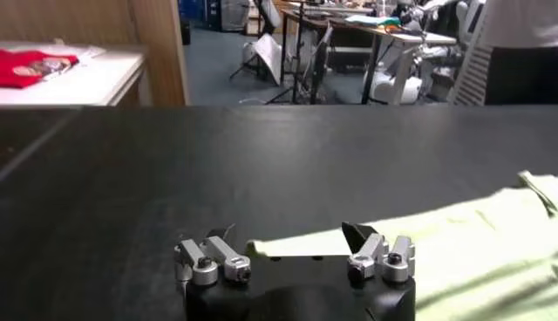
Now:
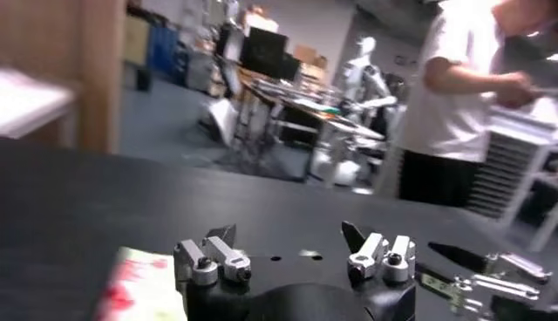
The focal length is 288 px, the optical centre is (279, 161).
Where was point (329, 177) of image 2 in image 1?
[395, 96]
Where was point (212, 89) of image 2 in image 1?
[249, 27]
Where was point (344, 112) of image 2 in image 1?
[403, 20]
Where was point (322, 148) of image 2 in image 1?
[377, 68]
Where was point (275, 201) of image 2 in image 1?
[371, 127]
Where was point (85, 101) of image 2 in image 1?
[152, 62]
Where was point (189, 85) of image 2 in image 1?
[224, 27]
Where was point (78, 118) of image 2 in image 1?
[149, 80]
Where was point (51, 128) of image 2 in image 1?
[132, 92]
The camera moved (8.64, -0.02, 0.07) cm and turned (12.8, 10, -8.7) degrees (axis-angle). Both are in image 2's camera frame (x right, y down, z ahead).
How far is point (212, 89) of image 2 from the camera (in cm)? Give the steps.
In image 1: (249, 27)
Lens distortion: small
Without the rotation = (249, 27) rotated by (-12.8, -10, 8.7) degrees = (216, 90)
Parallax in x = 216 − 212 = 4 px, too small to triangulate
Depth ≈ 587.3 cm
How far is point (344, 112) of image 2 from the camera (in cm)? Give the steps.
In image 1: (403, 20)
Lens distortion: small
Without the rotation = (403, 20) rotated by (-12.8, -10, 8.7) degrees = (353, 112)
Parallax in x = 353 − 344 = 9 px, too small to triangulate
Depth ≈ 272.5 cm
